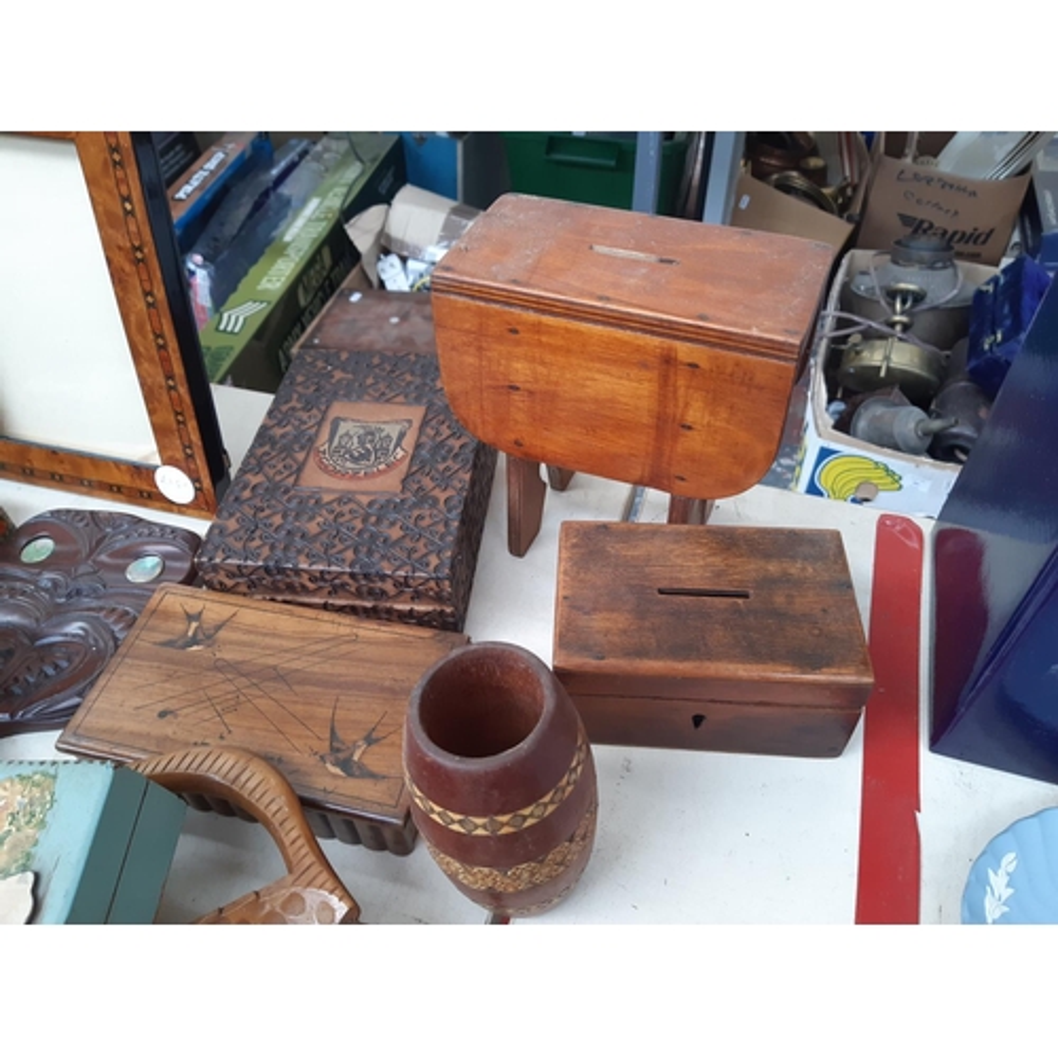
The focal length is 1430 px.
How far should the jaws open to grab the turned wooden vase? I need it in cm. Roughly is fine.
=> About 10 cm.
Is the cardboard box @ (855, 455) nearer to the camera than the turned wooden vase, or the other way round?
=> It looks like the turned wooden vase is nearer.
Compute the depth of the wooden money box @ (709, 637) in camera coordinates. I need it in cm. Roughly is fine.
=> Depth: 91 cm.
